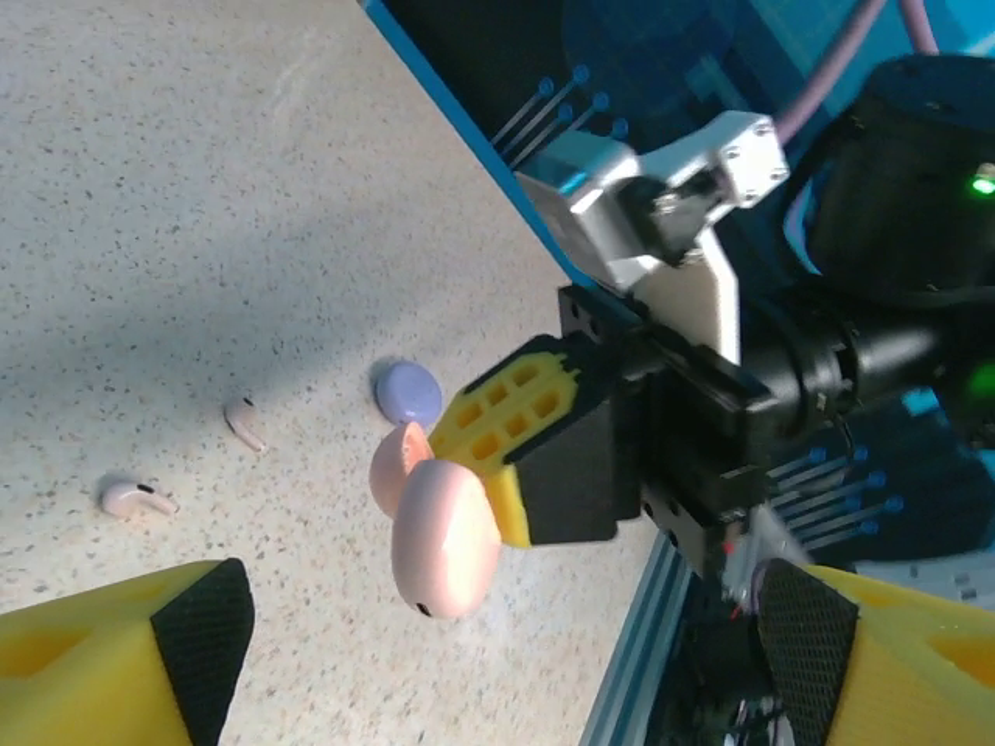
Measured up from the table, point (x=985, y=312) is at 30.8 centimeters.
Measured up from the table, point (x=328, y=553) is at 0.0 centimeters.
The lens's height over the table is 31.1 centimeters.
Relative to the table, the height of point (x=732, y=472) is 23.8 centimeters.
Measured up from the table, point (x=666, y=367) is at 23.4 centimeters.
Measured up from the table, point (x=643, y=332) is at 22.8 centimeters.
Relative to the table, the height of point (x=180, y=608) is 22.6 centimeters.
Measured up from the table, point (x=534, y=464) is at 19.8 centimeters.
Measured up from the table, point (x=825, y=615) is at 27.9 centimeters.
